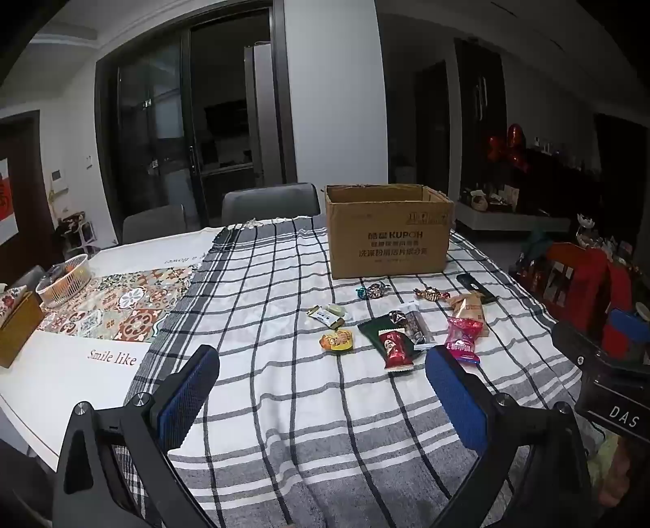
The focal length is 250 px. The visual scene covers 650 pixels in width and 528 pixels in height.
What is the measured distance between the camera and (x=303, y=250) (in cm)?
60.9

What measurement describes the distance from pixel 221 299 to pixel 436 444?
1.375ft

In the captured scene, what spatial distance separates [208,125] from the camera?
9.861ft

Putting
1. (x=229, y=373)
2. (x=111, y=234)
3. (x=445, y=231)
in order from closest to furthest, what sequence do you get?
(x=229, y=373)
(x=445, y=231)
(x=111, y=234)

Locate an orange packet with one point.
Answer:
(337, 341)

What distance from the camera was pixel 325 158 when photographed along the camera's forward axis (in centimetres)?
144.4

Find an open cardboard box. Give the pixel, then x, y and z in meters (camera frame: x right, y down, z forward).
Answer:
(388, 231), at (0.118, -0.080, 0.425)

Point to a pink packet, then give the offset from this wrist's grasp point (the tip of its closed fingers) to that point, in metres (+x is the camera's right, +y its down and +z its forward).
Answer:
[462,339], offset (0.186, 0.048, 0.154)

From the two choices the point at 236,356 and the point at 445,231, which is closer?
the point at 236,356

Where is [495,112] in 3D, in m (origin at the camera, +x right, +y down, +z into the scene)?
(1.888, -1.788, 1.778)

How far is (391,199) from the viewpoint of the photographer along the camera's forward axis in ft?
1.752

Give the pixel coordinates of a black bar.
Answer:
(475, 288)

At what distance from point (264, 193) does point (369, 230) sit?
59.5cm

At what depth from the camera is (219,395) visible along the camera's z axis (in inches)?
10.43

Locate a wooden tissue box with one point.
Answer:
(16,325)

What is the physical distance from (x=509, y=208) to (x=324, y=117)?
213.3 cm

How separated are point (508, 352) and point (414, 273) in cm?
24.7

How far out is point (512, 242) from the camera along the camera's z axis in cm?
228.4

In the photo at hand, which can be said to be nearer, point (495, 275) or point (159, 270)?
point (495, 275)

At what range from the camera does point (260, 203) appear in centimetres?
88.4

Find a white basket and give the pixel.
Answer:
(68, 278)

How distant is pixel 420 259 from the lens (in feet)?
1.502

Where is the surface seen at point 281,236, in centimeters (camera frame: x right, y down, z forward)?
(-11.8, -11.5, 70.9)
